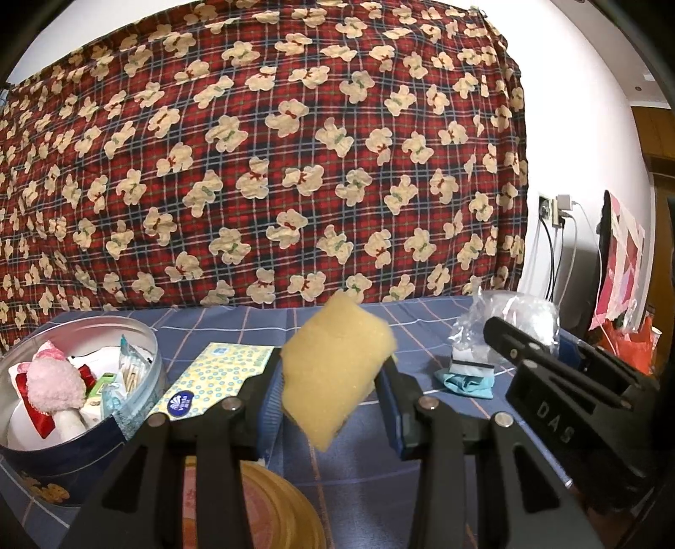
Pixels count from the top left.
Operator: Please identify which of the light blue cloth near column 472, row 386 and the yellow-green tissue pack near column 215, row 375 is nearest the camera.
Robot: yellow-green tissue pack
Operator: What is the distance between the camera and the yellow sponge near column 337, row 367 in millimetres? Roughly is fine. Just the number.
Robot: 102
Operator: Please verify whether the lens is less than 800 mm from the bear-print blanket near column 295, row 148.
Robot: Yep.
